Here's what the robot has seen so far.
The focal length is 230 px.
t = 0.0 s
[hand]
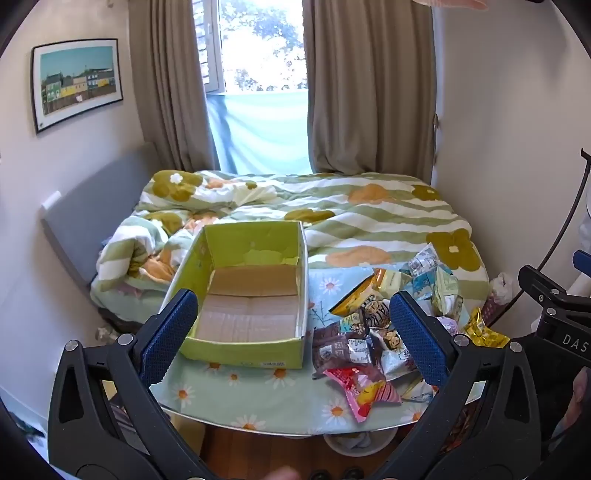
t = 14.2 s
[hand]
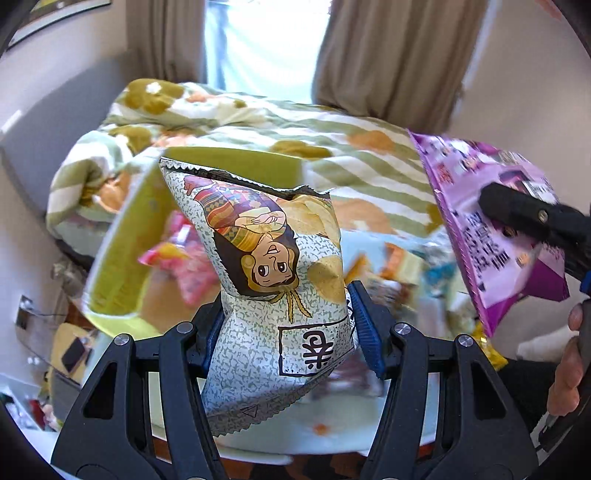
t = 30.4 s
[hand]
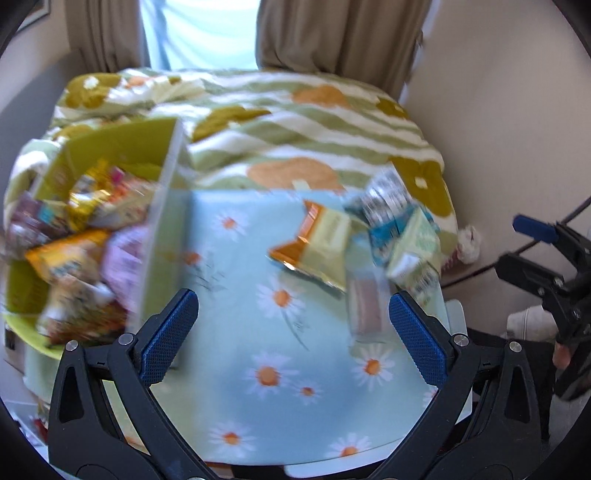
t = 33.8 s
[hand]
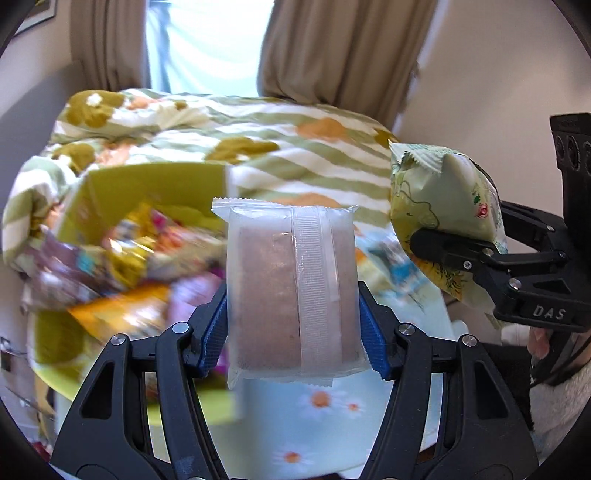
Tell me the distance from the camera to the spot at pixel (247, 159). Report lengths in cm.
76.7 cm.

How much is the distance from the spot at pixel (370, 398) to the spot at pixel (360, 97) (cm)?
Around 149.6 cm, point to point.

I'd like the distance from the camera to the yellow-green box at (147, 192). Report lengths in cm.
Roughly 29.5 cm from the viewpoint.

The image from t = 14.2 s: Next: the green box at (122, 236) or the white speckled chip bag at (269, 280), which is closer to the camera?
It's the white speckled chip bag.

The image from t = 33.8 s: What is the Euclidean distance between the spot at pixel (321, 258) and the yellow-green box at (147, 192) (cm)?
About 31.6 cm, straight-line.

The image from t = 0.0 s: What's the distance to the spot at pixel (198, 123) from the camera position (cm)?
Roughly 135.6 cm from the viewpoint.

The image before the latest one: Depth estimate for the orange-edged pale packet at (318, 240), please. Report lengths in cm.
26.5 cm or so.

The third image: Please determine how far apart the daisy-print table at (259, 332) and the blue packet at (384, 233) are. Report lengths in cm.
That's roughly 21.5 cm.

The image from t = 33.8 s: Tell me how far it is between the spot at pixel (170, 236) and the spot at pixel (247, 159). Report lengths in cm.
It comes to 57.9 cm.

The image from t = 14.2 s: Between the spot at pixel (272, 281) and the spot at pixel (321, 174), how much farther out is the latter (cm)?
About 67.3 cm.

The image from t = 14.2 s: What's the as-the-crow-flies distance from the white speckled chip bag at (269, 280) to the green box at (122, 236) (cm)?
Around 27.2 cm.

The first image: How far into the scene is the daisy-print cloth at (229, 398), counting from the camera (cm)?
The camera is 30.6 cm from the daisy-print cloth at (229, 398).

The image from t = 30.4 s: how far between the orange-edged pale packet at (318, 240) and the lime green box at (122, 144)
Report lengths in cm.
Just about 33.1 cm.

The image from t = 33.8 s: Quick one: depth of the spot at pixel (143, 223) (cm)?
I'd estimate 23.8 cm.

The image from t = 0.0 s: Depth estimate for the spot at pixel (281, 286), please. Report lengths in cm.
About 52.4 cm.

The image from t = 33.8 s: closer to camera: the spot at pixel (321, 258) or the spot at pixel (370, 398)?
the spot at pixel (321, 258)

